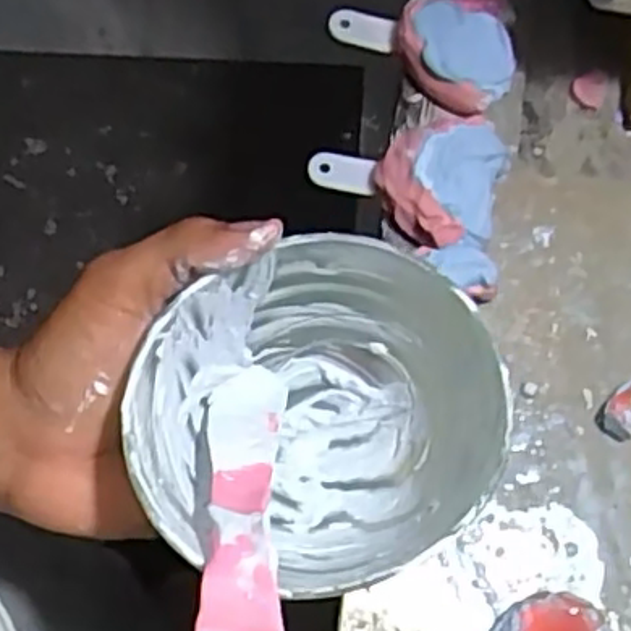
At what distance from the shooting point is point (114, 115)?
148.8 centimetres

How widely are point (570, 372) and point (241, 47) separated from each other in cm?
118.0

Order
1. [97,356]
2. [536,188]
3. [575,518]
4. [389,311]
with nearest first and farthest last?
[97,356], [389,311], [575,518], [536,188]

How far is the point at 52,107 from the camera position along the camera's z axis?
1.499 metres

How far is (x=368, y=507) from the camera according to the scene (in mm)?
385

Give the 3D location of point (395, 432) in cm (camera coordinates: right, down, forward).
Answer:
(3.4, 5.0, 39.3)

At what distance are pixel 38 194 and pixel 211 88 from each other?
318 mm

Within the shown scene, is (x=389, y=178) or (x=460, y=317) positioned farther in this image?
(x=389, y=178)

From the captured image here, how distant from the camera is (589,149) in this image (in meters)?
0.513

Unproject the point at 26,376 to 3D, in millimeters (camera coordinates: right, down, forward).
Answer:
(-102, 22, 332)

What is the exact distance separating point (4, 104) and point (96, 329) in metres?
1.286

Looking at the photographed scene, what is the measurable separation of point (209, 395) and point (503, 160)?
0.721 ft

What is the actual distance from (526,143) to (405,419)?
200 millimetres

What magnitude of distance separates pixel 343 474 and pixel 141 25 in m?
1.407

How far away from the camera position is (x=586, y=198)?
1.661 ft

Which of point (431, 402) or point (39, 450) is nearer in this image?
point (39, 450)

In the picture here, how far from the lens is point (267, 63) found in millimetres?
1500

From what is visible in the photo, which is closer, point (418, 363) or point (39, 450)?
point (39, 450)

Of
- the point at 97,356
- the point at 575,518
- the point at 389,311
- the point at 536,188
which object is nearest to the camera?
the point at 97,356

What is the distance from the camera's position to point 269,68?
58.93 inches

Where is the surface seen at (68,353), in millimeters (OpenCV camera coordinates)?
(-87, 14, 329)

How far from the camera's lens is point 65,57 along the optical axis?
152.8cm

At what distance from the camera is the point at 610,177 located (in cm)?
51.1
